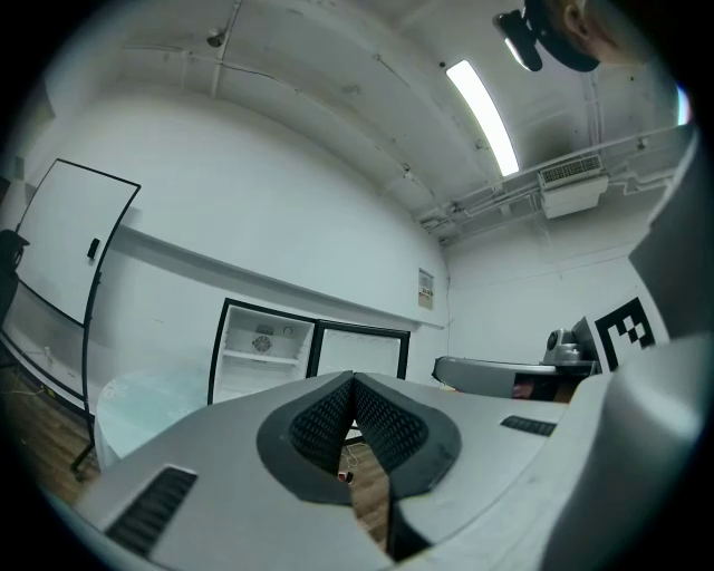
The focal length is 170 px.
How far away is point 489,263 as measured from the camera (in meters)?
2.247

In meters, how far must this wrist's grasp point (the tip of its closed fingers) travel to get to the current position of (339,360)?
0.645

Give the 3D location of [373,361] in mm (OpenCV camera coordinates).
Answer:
(64, 326, 686)

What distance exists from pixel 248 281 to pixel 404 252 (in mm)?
1777

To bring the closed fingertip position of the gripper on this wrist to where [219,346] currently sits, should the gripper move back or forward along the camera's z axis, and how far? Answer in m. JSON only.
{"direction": "forward", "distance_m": 0.405}

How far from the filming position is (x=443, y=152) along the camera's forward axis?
5.116 feet

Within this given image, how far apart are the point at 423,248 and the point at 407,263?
0.572m

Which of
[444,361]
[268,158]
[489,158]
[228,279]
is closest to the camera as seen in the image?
[444,361]

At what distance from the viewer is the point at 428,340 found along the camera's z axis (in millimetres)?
2261

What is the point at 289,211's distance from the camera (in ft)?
4.154

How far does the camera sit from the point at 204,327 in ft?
2.903

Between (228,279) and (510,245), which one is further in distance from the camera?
(510,245)

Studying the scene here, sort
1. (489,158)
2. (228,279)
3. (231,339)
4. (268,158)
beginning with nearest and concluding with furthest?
1. (231,339)
2. (228,279)
3. (268,158)
4. (489,158)

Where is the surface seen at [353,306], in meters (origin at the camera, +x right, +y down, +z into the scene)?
(-0.050, 0.195, 1.623)

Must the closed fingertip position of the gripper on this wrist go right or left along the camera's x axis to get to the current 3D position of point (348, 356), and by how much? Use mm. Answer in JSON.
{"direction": "left", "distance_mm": 49}

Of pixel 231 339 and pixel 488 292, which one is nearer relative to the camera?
pixel 231 339

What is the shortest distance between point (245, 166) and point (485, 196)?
9.610 ft

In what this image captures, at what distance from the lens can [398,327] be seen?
1.968 meters

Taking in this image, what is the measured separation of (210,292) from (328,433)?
1334 millimetres

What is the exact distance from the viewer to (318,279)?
1.342 meters

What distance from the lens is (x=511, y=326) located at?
5.892 ft

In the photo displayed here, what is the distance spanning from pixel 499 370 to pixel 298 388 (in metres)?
0.132

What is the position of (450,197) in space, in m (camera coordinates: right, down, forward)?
(1.363, -1.311, 2.155)

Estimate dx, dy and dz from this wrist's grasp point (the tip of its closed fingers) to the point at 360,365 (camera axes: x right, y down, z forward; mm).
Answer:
(4, 287, 574)

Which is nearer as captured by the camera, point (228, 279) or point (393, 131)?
point (228, 279)

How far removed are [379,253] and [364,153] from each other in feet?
3.916

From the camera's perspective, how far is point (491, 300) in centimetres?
211.0
